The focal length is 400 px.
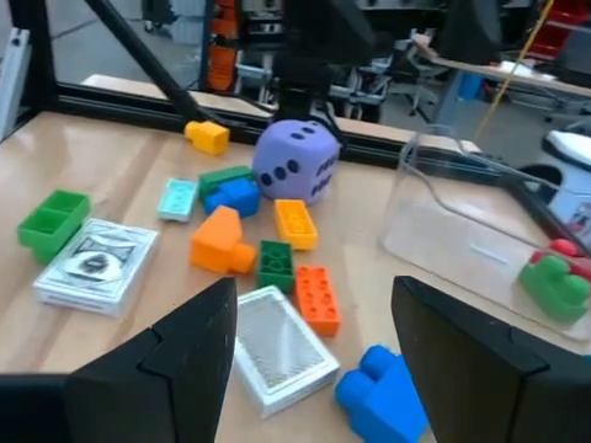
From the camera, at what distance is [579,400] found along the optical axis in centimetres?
4.9

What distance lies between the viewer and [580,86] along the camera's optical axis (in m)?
2.122

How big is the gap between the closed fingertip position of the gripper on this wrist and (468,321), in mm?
43

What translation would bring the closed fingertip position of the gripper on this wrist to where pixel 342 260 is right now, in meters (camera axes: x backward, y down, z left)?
(-0.314, 0.022, -0.045)

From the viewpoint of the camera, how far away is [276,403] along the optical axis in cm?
26.1

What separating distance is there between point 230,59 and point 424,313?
8.734ft

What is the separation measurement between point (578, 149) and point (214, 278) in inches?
76.81

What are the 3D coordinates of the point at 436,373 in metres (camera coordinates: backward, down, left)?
(-0.083, 0.031, -0.029)

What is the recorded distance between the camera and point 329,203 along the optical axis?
1.677 feet

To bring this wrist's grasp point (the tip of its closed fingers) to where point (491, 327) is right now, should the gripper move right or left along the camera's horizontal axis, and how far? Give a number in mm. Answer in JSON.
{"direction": "right", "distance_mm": 31}

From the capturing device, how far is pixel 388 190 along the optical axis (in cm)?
57.7

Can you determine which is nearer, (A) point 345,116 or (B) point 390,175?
(B) point 390,175

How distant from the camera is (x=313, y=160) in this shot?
448 millimetres

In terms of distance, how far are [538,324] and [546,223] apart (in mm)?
210

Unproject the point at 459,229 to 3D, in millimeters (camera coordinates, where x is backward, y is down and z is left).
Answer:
(-394, 8, -160)

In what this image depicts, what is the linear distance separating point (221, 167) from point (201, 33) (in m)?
2.268

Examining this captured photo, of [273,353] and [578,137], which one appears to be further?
[578,137]

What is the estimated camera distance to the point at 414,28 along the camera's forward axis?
251 millimetres

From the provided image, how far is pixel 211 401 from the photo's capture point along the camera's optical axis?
0.079m

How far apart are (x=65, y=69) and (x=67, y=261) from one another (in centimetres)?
292.1

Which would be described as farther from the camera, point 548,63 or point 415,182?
point 548,63

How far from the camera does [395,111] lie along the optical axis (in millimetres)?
3457

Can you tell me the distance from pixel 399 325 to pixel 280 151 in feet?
1.210

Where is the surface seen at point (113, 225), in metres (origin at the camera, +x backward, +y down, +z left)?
(-0.361, 0.004, 0.170)

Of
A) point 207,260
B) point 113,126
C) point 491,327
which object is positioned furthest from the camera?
point 113,126

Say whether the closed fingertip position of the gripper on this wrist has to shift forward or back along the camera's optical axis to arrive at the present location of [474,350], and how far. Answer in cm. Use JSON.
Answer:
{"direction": "back", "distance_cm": 4.0}

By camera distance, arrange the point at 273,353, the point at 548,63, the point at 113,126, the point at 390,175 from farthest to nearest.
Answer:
the point at 548,63, the point at 390,175, the point at 113,126, the point at 273,353
